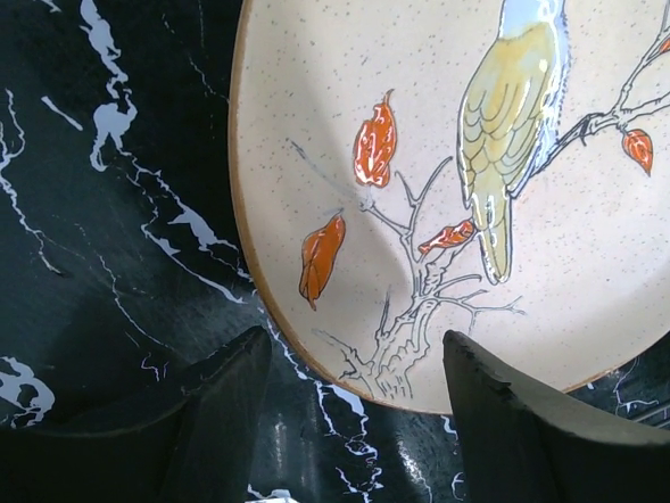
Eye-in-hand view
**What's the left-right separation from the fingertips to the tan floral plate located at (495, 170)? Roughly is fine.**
right: 5 cm

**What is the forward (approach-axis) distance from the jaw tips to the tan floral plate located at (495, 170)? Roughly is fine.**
approx. 4 cm

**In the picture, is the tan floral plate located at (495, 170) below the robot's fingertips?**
no

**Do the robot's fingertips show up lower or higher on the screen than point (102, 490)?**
higher

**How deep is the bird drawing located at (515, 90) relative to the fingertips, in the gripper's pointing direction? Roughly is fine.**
approx. 5 cm

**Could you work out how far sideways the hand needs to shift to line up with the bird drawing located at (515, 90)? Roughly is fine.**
right: 5 cm

